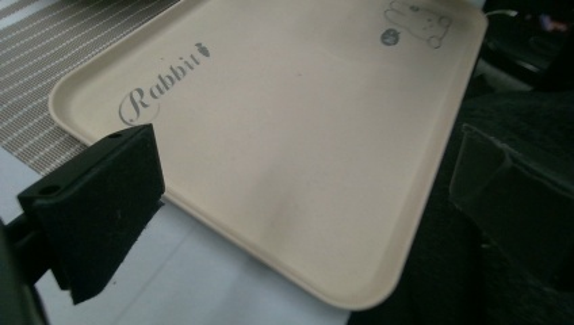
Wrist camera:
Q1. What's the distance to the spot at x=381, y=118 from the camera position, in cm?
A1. Around 24.9 cm.

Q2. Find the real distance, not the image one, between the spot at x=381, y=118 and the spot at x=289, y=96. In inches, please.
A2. ~3.2 in

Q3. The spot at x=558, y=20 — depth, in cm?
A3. 80.6 cm or so.

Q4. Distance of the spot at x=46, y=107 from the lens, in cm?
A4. Roughly 21.3 cm from the viewpoint.

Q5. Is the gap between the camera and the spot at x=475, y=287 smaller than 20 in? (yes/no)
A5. yes

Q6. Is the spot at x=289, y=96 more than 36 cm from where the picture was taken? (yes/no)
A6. no

